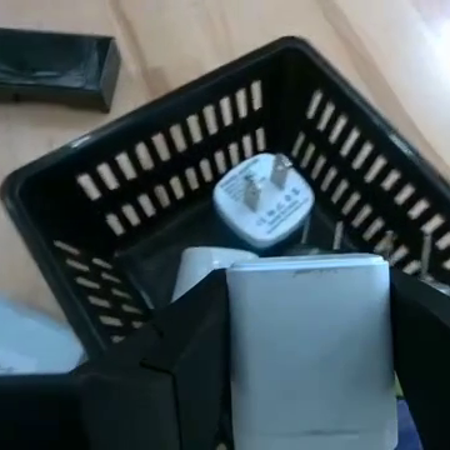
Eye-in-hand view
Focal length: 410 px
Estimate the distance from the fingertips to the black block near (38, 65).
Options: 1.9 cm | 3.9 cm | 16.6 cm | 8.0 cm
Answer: 16.6 cm
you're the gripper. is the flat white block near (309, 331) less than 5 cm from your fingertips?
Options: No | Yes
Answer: Yes
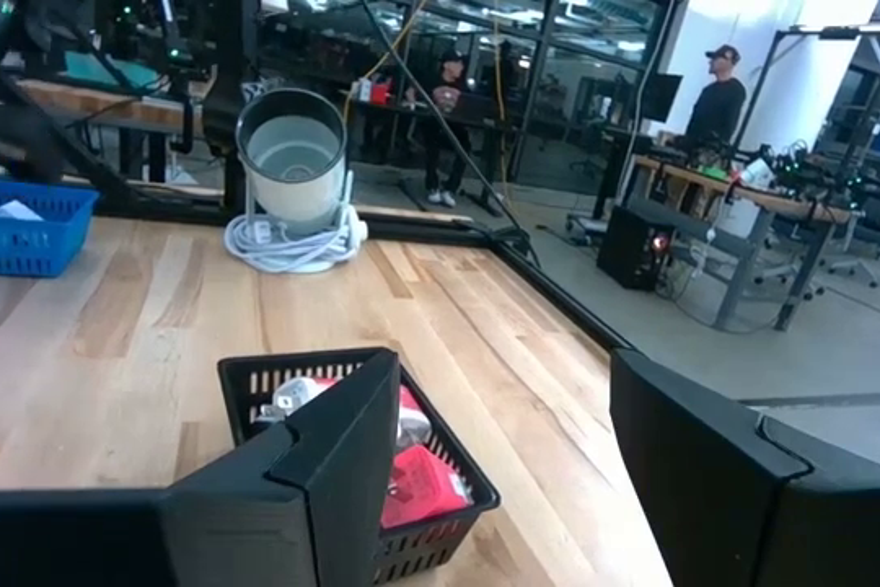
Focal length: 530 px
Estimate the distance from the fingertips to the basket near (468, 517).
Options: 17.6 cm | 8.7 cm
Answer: 17.6 cm
